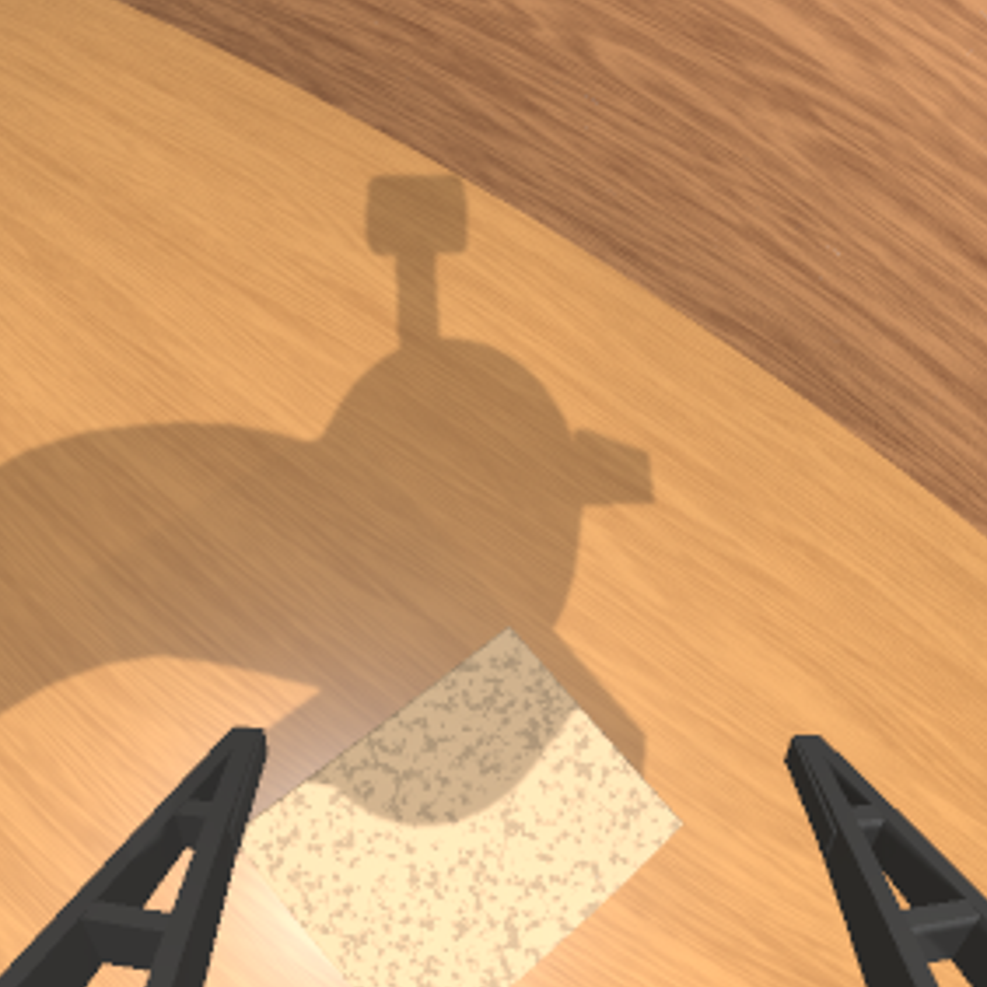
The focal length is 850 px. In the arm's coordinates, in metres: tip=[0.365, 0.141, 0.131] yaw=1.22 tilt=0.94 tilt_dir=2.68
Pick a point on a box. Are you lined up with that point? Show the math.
Box: pixel (460, 841)
Going straight down, the gripper lands at: (436, 828)
Offset right in the image ≈ 0.006 m
Offset up in the image ≈ -0.003 m
Image right, in the arm's axes = (cos(yaw), sin(yaw)) = (cos(1.22), sin(1.22)) = (0.344, 0.939)
Image up, in the arm's axes = (-sin(yaw), cos(yaw)) = (-0.939, 0.344)
Move = offset right × image right + offset up × image up = 0.006 × (0.344, 0.939) + (-0.003) × (-0.939, 0.344) = (0.005, 0.005) m
Goal = tip + move = (0.365, 0.141) + (0.005, 0.005) = (0.370, 0.146) m
Distance to move = √(0.005² + 0.005²) = 0.007 m
Lined up (within 0.02 m)? 0.007 < 0.02, so yes
